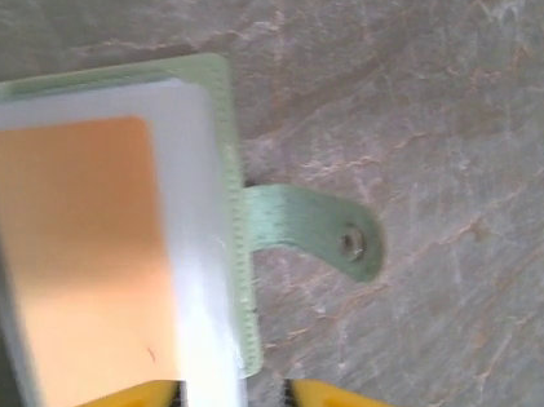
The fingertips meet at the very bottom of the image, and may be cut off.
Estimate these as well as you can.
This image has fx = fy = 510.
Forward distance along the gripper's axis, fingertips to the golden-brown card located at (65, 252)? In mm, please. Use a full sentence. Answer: The axial distance from the jaws to the golden-brown card located at (65, 252) is 37 mm.
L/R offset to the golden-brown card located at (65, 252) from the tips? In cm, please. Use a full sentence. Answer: The off-center distance of the golden-brown card located at (65, 252) from the gripper centerline is 4.1 cm to the left.
